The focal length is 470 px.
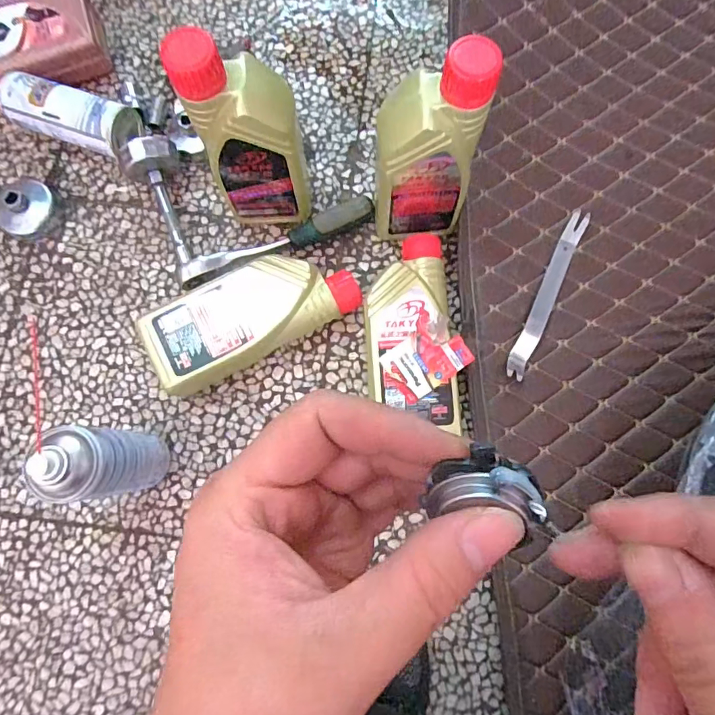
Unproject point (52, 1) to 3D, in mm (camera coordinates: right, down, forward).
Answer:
(-395, -461, 610)

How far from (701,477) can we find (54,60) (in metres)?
0.87

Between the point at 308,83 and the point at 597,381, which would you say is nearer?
the point at 597,381

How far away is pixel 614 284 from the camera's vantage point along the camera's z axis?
0.58 meters

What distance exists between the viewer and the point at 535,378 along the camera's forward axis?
551 millimetres

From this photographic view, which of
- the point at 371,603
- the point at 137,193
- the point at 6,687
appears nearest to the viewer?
the point at 371,603

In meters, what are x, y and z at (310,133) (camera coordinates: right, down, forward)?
(-0.063, -0.300, 0.633)

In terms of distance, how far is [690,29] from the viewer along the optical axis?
0.65 meters

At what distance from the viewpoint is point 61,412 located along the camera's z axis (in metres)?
0.56

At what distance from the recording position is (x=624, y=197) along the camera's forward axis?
60.2cm

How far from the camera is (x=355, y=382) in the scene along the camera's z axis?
57.0 cm

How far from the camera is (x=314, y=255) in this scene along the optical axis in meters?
0.60

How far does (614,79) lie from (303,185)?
44.7 cm

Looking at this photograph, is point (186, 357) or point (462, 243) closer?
point (186, 357)

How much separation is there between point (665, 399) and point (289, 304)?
44.7cm

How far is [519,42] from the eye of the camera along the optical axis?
1.983ft

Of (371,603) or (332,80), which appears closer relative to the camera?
(371,603)

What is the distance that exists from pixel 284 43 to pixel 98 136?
0.29m

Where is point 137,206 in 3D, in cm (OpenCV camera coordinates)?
(-28.8, -19.7, 61.5)

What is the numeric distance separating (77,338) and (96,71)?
36.1 centimetres

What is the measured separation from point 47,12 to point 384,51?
44.2 cm

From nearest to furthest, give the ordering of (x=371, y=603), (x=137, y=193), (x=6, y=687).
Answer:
(x=371, y=603)
(x=6, y=687)
(x=137, y=193)

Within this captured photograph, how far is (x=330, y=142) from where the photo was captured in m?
0.63
